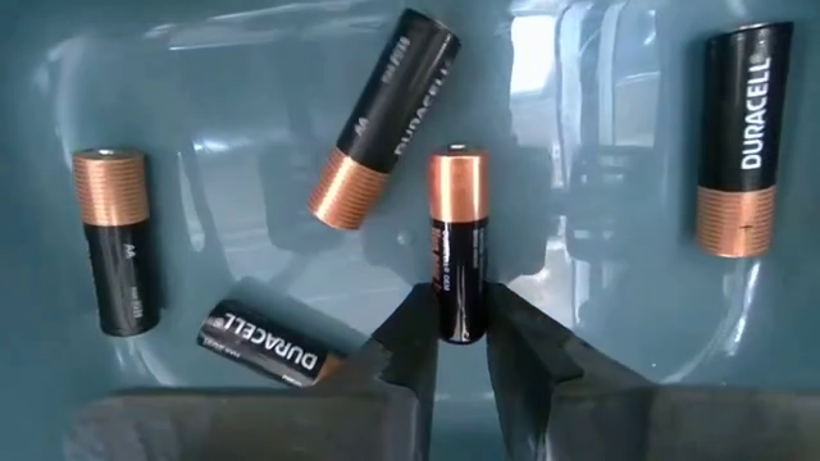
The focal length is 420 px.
How should the TCP move, along its own three axes, to reach the copper-topped battery at (x=109, y=170), in meters? Positive means right and down and forward. (-0.083, -0.036, 0.000)
In this wrist-cam shot, is the black-and-copper battery at (x=411, y=71) on the left or the right side of the fingers? left
